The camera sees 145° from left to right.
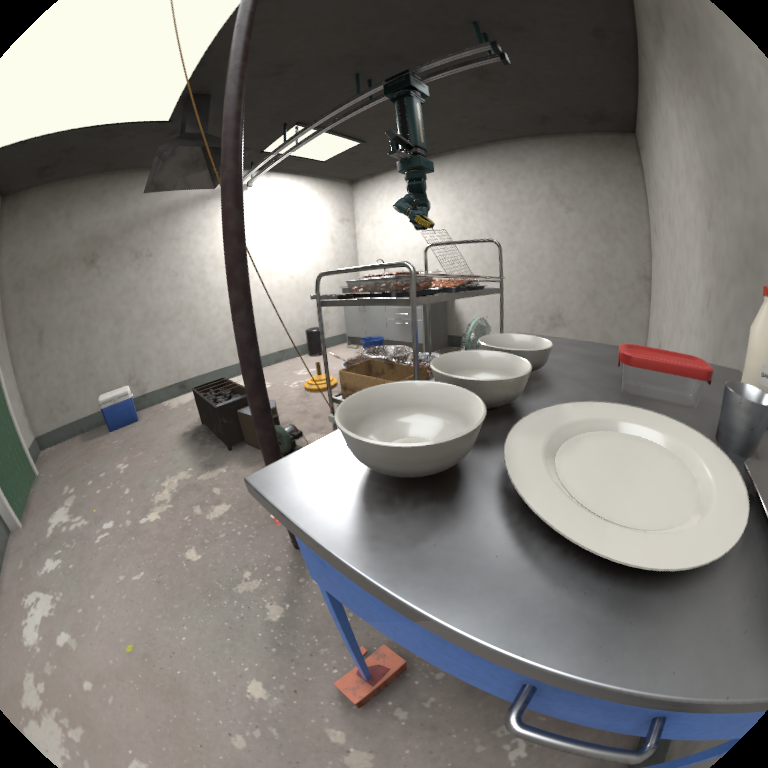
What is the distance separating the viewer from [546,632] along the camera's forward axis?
0.351 ft

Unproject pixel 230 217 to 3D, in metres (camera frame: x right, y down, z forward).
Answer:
(-0.412, -0.447, 0.658)

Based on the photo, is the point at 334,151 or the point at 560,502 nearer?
the point at 560,502

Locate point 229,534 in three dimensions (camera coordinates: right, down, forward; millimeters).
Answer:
(-683, 665, 1108)

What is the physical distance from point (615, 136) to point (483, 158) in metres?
1.658

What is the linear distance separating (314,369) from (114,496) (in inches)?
99.67

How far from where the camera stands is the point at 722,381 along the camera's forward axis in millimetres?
358

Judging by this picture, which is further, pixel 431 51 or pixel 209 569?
pixel 431 51

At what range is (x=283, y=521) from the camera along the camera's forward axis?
22.5cm

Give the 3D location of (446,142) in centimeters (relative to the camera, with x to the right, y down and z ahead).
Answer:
(75.7, -292.4, 280.9)

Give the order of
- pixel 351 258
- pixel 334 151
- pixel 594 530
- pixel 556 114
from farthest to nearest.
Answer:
pixel 351 258 > pixel 334 151 > pixel 556 114 > pixel 594 530

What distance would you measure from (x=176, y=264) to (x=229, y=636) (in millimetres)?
3414

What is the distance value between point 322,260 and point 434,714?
4686 mm

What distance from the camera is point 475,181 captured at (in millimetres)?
3040

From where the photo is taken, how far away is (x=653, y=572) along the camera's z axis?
0.375ft

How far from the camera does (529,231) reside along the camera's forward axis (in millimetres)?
2874

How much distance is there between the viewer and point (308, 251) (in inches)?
154.92

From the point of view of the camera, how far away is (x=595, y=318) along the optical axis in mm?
2701

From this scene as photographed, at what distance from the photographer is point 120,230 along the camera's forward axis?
2.014m

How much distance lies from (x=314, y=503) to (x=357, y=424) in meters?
0.095

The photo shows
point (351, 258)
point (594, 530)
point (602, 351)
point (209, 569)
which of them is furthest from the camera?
point (351, 258)

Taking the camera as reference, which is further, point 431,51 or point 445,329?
point 445,329

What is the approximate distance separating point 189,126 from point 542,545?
2724mm
